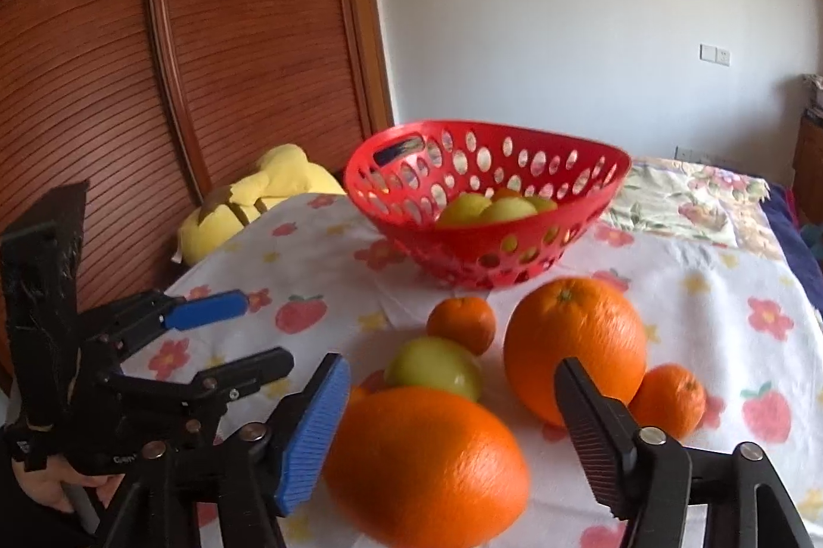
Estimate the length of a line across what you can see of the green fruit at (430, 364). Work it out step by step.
Physical size ≈ 4.9 cm
Edges: (394, 358), (481, 374)
Size in pixels = sqrt((481 - 394)^2 + (374 - 358)^2) = 88 px
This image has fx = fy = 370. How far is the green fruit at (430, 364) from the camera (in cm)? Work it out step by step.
Depth = focal length * physical size / size in pixels = 370 * 4.9 / 88 = 20.6 cm
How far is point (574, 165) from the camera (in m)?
0.344
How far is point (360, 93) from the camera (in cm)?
120.0
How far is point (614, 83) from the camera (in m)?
1.638
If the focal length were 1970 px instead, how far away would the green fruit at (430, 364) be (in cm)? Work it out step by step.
Depth = focal length * physical size / size in pixels = 1970 * 4.9 / 88 = 109.7 cm
